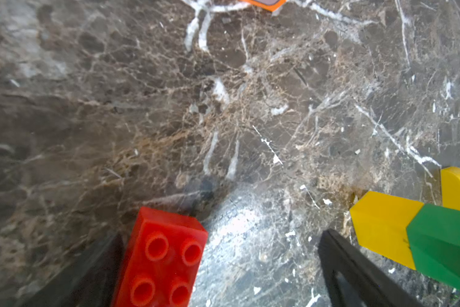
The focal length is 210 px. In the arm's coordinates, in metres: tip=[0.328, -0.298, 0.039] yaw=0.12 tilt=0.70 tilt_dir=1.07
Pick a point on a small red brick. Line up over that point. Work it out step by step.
Small red brick: pixel (162, 259)
Going straight down, the gripper lands at: (200, 223)
Gap right in the image ≈ -0.025 m
Gap up in the image ≈ -0.002 m
Image right, in the arm's axes = (cos(yaw), sin(yaw)) = (cos(0.12), sin(0.12)) = (0.993, 0.120)
Image up, in the arm's axes = (-sin(yaw), cos(yaw)) = (-0.120, 0.993)
Move = gap right × image right + gap up × image up = -0.025 × (0.993, 0.120) + (-0.002) × (-0.120, 0.993) = (-0.025, -0.005) m
Goal = tip + move = (0.328, -0.298) + (-0.025, -0.005) = (0.303, -0.303) m
Distance to move = √((-0.025)² + (-0.005)²) = 0.025 m
Lined up before the move (within 0.02 m)? 0.025 ≥ 0.02, so no
